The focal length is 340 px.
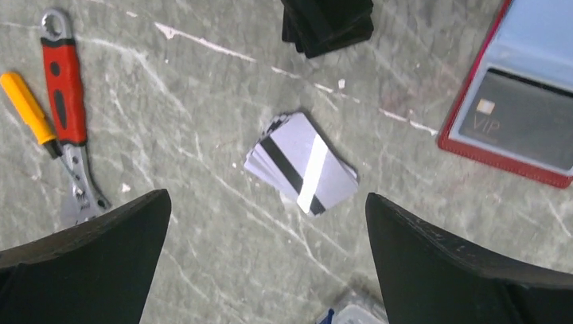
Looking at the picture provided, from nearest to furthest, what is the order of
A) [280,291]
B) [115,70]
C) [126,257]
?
[126,257]
[115,70]
[280,291]

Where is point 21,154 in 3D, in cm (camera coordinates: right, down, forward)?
(-31.3, -0.9, 39.7)

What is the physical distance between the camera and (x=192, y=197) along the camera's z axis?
0.361m

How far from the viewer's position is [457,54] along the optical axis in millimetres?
261

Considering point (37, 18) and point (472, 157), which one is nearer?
point (472, 157)

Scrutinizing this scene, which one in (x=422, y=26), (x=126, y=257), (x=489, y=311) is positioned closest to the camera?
(x=489, y=311)

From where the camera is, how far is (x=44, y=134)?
1.174 feet

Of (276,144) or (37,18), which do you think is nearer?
(276,144)

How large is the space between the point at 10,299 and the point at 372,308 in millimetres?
332

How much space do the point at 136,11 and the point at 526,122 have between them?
0.337 meters

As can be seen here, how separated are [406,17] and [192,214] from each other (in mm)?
276

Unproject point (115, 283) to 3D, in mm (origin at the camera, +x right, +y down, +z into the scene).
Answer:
(-51, 36, 101)

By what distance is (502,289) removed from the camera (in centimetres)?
5.9

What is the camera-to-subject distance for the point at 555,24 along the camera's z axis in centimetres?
23.4

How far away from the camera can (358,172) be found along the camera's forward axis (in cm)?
31.0

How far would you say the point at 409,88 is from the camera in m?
0.277

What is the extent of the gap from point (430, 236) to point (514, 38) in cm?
21.9

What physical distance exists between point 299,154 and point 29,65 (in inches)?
11.89

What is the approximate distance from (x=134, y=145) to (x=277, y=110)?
6.31 inches

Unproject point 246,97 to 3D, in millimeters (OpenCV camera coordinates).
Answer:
(-37, -58, 310)

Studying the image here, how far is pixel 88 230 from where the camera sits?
0.310 feet

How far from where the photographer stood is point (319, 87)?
0.960 feet
